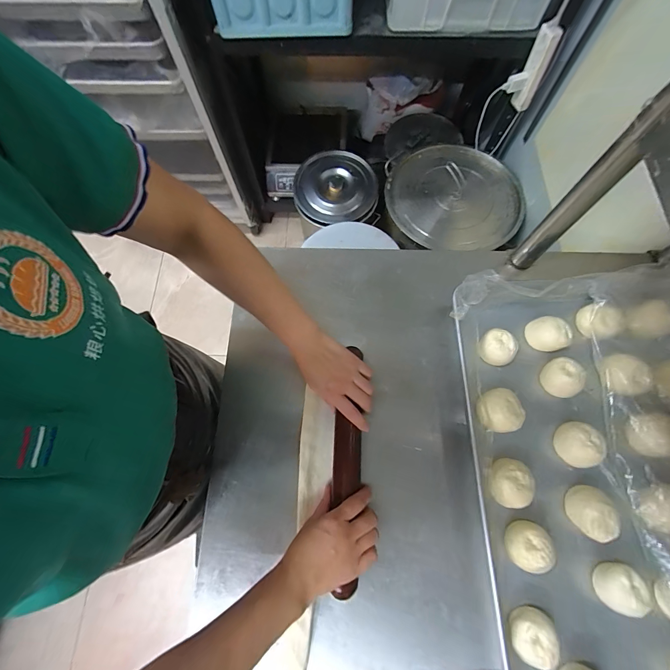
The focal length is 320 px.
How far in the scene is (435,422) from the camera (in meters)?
0.49

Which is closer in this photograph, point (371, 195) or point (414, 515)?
point (414, 515)

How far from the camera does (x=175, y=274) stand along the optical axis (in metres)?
1.50

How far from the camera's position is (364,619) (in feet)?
1.37

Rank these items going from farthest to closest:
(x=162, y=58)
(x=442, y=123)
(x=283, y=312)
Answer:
(x=442, y=123), (x=162, y=58), (x=283, y=312)

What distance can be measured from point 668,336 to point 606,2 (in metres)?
0.71

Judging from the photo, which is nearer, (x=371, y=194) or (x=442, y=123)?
(x=371, y=194)

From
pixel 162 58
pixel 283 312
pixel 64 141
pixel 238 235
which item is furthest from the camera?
pixel 162 58

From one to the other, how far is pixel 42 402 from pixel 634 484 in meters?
0.66

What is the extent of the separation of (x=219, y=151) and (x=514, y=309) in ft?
3.67

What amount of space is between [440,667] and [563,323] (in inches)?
19.83

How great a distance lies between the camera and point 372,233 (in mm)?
1104

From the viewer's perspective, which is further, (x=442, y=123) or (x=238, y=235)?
(x=442, y=123)

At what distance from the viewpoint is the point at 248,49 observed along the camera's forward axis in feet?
3.09

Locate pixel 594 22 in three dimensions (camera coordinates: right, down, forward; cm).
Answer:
(59.0, -71.2, 72.1)

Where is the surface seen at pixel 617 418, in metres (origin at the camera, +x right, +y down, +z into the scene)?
(0.428, 0.126, 0.480)

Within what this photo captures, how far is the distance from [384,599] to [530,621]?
0.579 ft

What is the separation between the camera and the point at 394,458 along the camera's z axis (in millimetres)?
481

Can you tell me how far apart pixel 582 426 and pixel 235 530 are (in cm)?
52.2

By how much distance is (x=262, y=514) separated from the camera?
1.529ft

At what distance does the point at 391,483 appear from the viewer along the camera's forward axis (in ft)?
1.54

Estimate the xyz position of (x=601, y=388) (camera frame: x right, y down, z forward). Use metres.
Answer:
(0.420, 0.084, 0.498)

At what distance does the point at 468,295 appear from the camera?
0.52 meters
